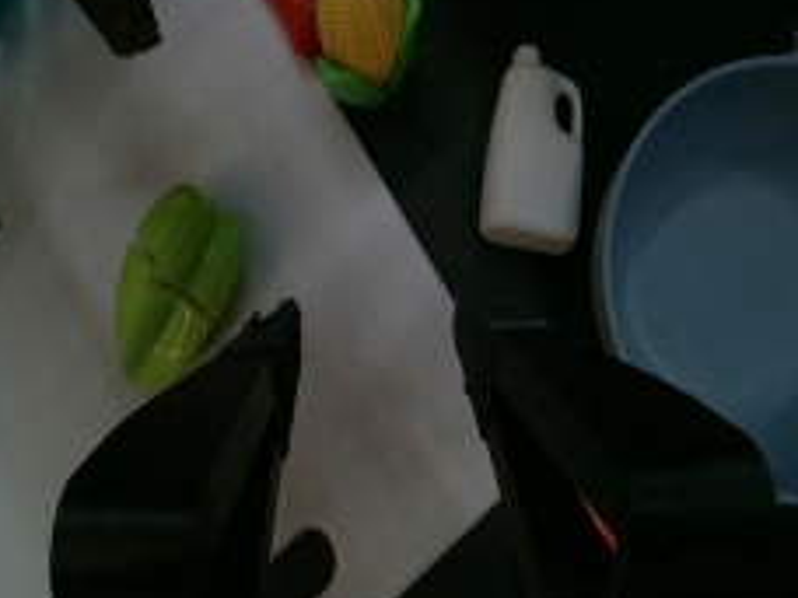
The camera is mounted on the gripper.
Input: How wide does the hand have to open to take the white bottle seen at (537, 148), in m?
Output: approximately 0.039 meters
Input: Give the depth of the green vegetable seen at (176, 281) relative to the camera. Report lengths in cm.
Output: approximately 23.4 centimeters
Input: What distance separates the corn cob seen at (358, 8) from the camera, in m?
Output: approximately 0.216 meters
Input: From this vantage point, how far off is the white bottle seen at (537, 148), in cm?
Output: approximately 23.4 centimeters
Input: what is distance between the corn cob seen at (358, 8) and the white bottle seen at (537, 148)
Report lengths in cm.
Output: approximately 8.7 centimeters
